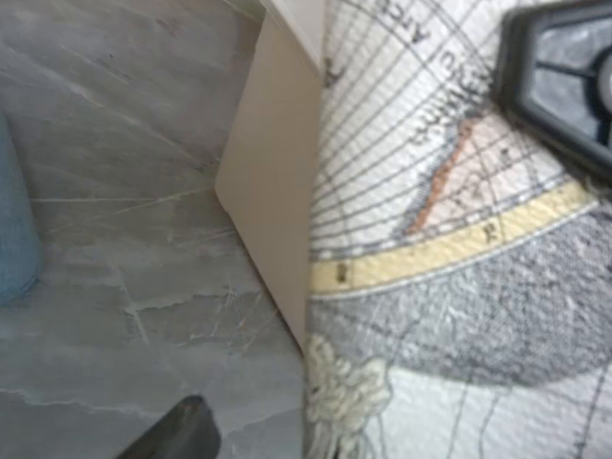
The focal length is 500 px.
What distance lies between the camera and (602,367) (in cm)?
7.3

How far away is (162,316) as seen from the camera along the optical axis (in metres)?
0.355

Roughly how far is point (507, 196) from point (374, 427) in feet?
0.124

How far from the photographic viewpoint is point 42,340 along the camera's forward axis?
32.8cm

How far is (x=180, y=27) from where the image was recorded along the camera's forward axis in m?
0.505

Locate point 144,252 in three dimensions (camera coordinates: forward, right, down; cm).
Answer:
(37.3, -9.5, 1.0)

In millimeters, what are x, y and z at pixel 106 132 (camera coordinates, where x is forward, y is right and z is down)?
(412, -133, -68)

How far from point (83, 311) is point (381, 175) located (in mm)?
300

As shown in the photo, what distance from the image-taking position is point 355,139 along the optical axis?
7.6cm

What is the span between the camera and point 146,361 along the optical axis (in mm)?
339

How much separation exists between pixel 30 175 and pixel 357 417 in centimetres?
34.5

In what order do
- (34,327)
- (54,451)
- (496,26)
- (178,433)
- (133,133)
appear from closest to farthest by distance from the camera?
(496,26), (178,433), (54,451), (34,327), (133,133)

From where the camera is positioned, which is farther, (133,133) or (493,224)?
(133,133)

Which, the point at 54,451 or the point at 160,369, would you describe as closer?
the point at 54,451

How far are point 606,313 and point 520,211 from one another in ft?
0.069

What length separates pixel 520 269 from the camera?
0.072m

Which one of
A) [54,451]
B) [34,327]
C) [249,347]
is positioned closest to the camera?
[54,451]

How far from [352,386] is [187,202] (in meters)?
0.337

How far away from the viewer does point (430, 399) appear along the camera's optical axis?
3.07 inches

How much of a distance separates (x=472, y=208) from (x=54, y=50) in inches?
17.14

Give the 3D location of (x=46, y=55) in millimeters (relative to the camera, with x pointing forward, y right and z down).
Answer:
(430, -181, -124)

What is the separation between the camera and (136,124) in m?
0.425

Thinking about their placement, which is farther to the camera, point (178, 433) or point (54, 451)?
point (54, 451)
